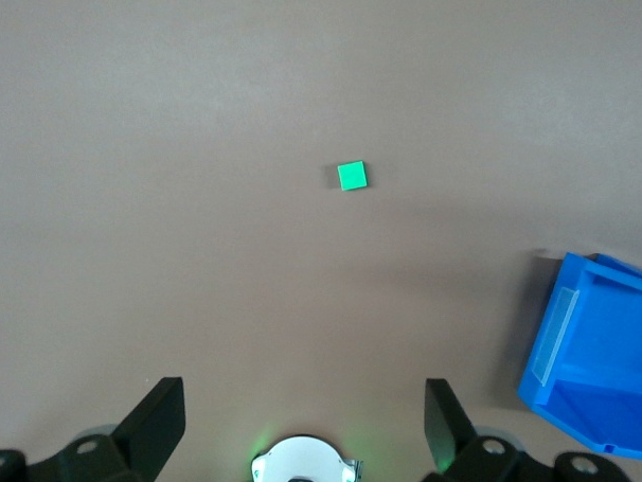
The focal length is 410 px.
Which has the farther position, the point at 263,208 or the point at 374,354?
the point at 374,354

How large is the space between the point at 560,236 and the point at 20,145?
2.641 ft

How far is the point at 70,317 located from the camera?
0.669m

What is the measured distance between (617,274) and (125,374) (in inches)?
29.36

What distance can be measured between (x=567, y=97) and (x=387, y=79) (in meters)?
0.247

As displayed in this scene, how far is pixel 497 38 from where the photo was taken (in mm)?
538

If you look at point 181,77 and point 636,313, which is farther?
point 636,313

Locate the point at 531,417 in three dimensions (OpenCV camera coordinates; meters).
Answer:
(0.350, 0.295, 0.663)

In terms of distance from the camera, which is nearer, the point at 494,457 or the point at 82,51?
the point at 494,457

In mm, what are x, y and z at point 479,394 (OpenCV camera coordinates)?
(260, 252, 658)

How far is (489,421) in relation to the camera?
66.8 centimetres

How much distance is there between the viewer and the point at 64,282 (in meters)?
0.656

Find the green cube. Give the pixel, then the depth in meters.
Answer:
(353, 177), 0.572 meters

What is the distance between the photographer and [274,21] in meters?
0.550

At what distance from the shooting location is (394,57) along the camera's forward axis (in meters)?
0.550

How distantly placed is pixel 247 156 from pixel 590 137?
48.2 cm

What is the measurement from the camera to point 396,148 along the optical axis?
0.578m

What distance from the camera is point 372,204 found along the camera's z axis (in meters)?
0.598
